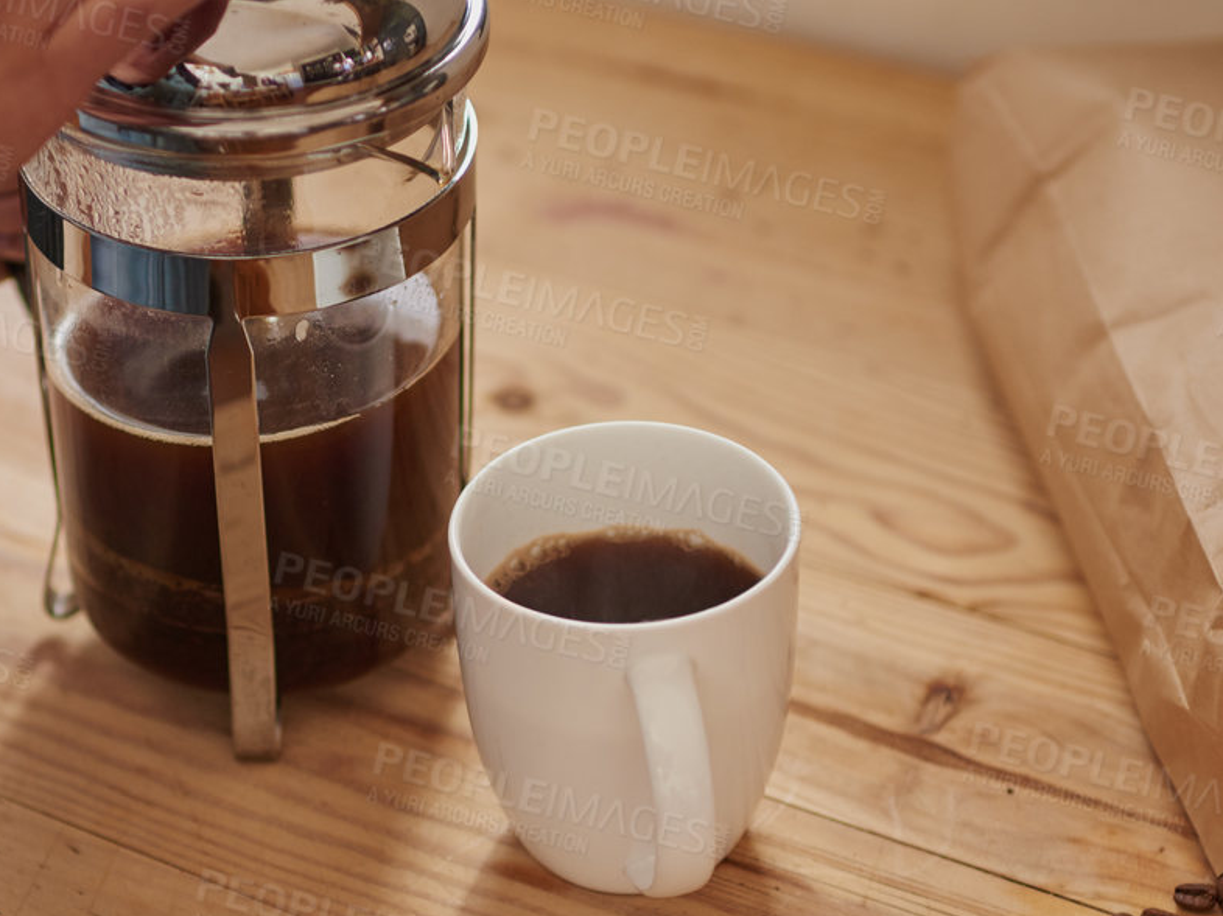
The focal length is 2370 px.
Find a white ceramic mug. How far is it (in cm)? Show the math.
Position in the image: (626, 691)
Endpoints: (626, 426), (630, 890)
Span in the image = sqrt((630 - 626)^2 + (890 - 426)^2) = 464 px
Real span: about 10.3 cm
Depth = focal length * real span / span in the image = 2370 * 10.3 / 464 = 52.6 cm
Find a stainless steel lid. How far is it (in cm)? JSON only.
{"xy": [308, 33], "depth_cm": 48.4}
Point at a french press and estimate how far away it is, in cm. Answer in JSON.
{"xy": [268, 305], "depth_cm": 51.4}
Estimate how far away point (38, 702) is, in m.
0.610
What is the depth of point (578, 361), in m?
0.708
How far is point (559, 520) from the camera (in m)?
0.554
